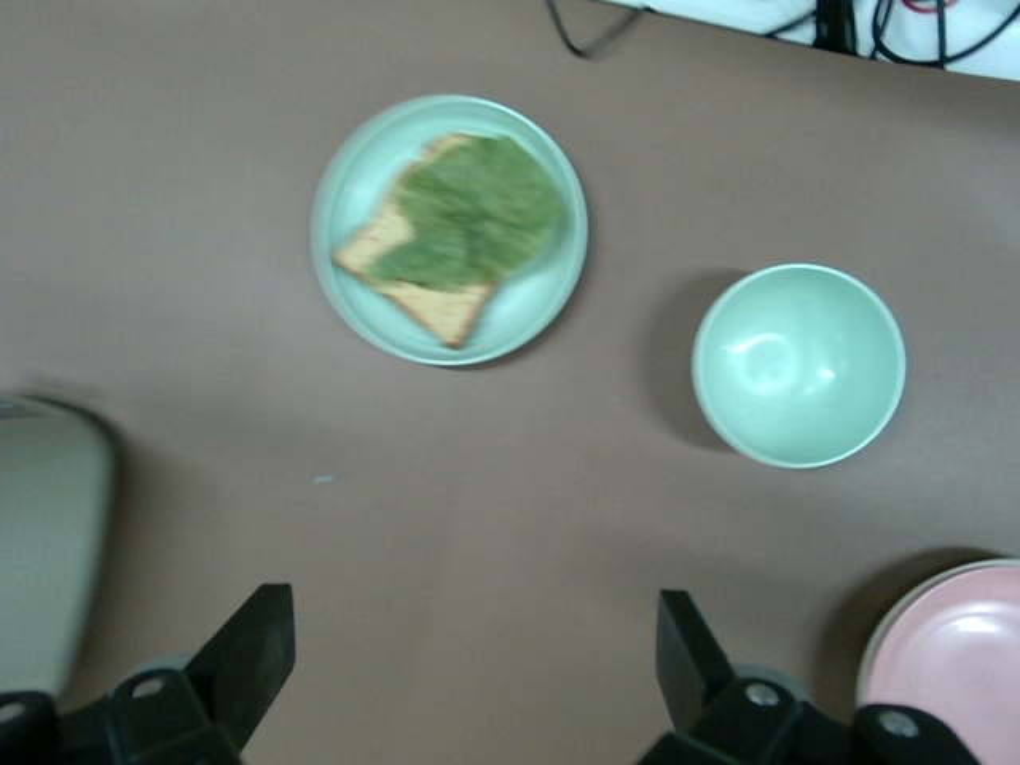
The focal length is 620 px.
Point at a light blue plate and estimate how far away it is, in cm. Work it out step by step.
Pixel: (356, 182)
Opposite edges: (449, 96), (449, 364)
Size in the image = 364 - 96 = 268 px
Physical size ≈ 19.9 cm
Distance from the camera = focal length · physical size / size in the image = 620 · 19.9 / 268 = 46.0 cm
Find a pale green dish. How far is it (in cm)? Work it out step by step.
Pixel: (799, 365)
Opposite edges: (692, 366), (904, 366)
Size in the image = 904 - 692 = 212 px
Physical size ≈ 13.9 cm
Distance from the camera = focal length · physical size / size in the image = 620 · 13.9 / 212 = 40.7 cm
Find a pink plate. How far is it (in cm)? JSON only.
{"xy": [944, 652], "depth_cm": 43.0}
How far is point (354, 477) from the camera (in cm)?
48.3
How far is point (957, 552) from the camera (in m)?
0.446
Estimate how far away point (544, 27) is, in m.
0.470
